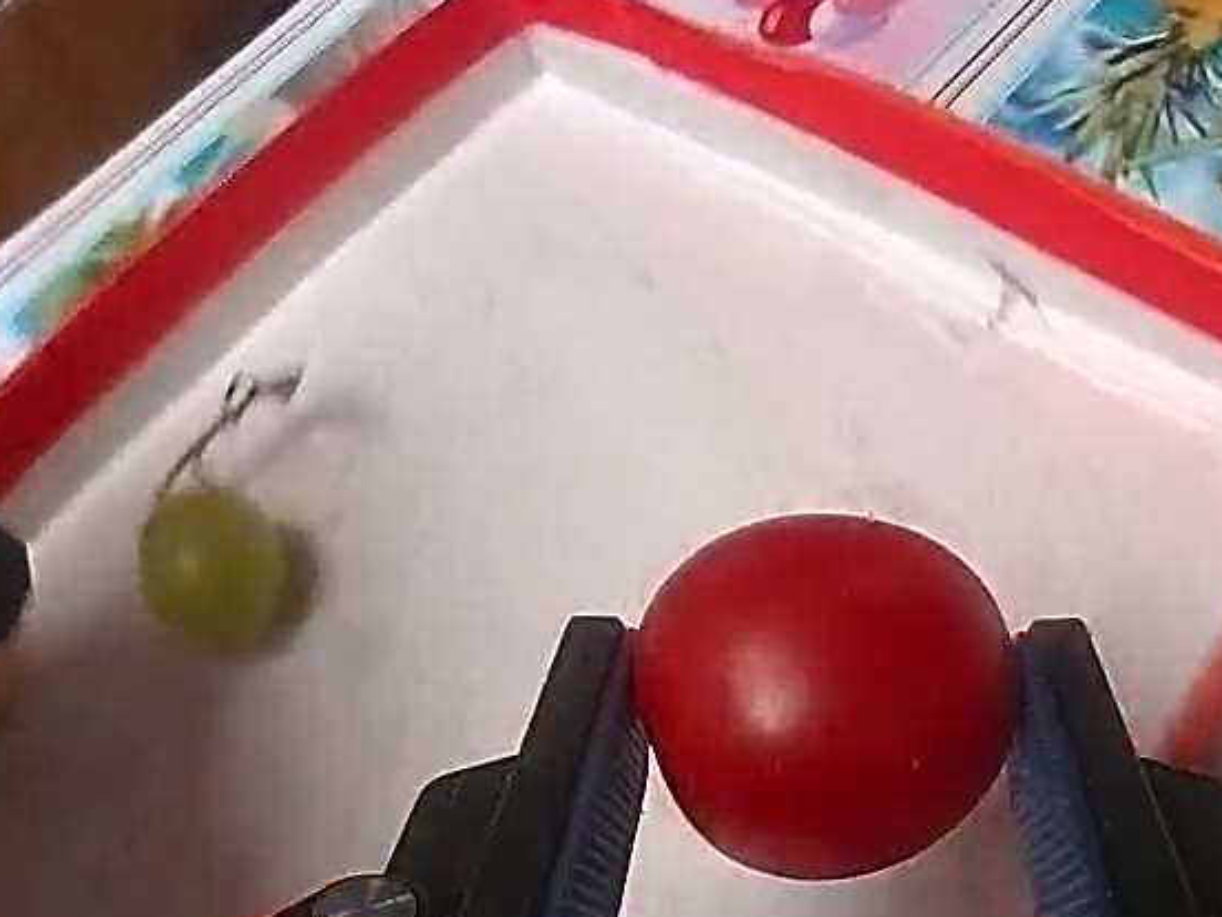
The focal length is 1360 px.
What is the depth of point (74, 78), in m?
0.81
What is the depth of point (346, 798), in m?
0.19
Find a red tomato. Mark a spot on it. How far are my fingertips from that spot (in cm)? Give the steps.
Where the fingertips would meet: pixel (821, 677), depth: about 12.9 cm
Red tomato: pixel (826, 678), depth: about 10.0 cm
Ahead = object depth - fingertip depth = 10.0 - 12.9 = -2.9 cm
Right of the fingertips: about 0.0 cm
Down from the fingertips: about -0.8 cm
Distance = sqrt(ahead^2 + right^2 + down^2) = sqrt((-2.9)^2 + 0.0^2 + (-0.8)^2) = 3.0 cm
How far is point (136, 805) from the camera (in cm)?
19.4
